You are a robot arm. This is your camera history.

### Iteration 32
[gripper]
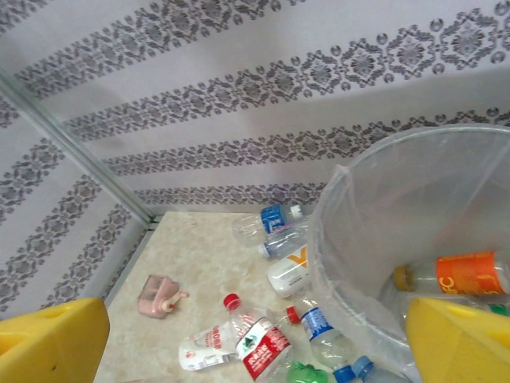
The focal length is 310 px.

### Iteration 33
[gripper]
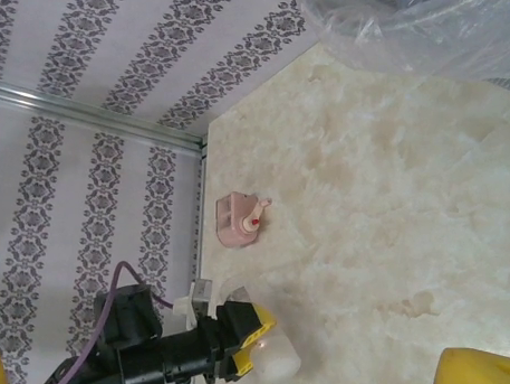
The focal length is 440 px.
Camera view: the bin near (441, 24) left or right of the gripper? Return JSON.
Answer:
{"value": "right"}
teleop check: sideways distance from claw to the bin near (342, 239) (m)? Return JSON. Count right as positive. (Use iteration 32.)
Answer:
{"right_m": 0.111}
